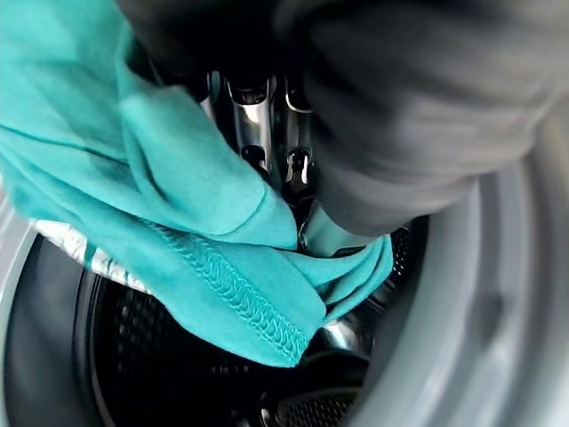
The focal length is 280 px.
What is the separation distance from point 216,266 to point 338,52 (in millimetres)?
61

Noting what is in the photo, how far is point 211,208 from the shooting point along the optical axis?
0.227 ft

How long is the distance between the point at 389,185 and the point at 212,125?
46 mm

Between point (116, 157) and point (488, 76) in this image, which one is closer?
point (488, 76)

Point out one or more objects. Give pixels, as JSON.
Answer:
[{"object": "dark perforated drum", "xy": [134, 374]}, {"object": "cloth", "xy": [179, 223]}]

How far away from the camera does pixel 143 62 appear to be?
0.229 feet

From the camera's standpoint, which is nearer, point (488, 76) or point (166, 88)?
point (488, 76)

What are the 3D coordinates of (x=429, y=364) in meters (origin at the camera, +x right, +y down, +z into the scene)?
(0.043, 0.041, 0.085)

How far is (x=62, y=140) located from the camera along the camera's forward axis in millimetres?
74

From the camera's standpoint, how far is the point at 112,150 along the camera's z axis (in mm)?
73

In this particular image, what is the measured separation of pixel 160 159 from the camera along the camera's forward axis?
0.067m

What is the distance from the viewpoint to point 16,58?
0.229ft

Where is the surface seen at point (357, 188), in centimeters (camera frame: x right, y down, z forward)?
(1.6, -1.0, 6.7)

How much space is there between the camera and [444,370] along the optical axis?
83mm

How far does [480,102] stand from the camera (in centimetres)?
4.6

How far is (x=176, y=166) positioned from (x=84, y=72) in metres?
0.040

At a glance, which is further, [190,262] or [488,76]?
[190,262]
